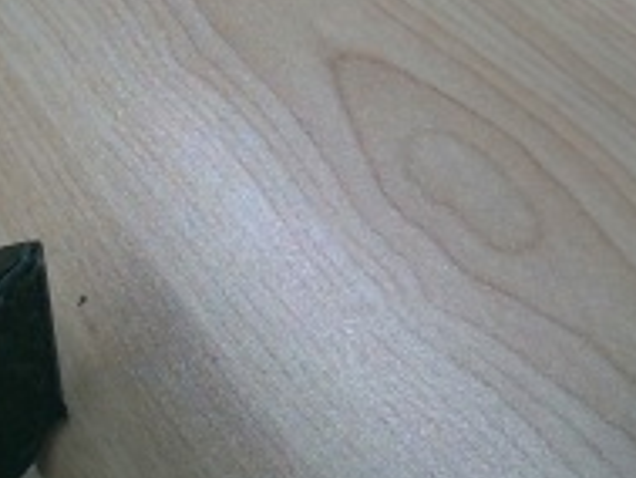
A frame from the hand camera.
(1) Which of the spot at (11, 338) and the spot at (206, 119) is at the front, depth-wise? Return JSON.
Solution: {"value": "spot at (11, 338)"}
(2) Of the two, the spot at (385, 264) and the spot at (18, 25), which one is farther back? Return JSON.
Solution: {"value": "spot at (18, 25)"}
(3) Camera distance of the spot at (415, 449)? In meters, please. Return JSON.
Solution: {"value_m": 0.093}
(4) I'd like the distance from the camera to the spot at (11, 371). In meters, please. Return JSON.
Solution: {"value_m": 0.075}
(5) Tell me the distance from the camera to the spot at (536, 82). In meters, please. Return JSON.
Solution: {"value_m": 0.117}
